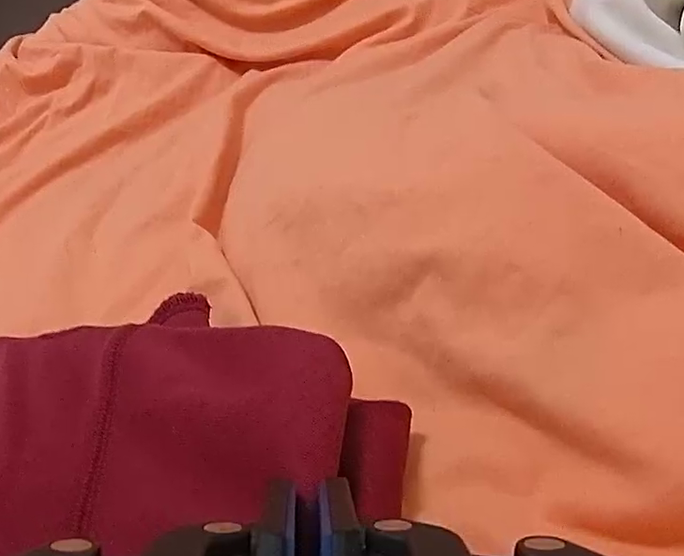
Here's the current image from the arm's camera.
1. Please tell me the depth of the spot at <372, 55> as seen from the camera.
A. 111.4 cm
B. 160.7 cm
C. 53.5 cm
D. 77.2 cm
C.
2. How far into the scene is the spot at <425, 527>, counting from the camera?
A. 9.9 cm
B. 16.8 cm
A.
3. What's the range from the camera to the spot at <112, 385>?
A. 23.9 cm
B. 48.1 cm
A.
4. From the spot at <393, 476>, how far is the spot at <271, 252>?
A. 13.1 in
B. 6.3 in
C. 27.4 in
B.
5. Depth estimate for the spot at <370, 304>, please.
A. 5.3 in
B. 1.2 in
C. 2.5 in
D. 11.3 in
D.
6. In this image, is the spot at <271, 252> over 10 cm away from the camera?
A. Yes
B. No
A.
